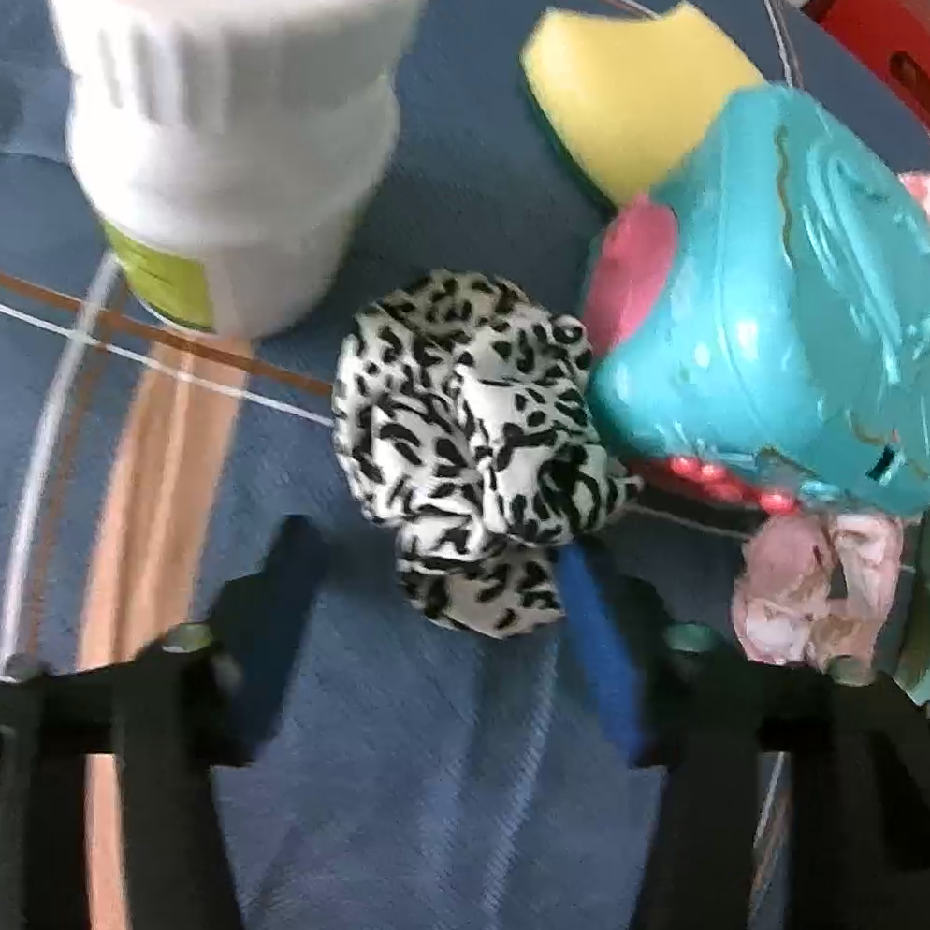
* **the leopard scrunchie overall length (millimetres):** 85
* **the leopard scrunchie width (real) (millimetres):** 52
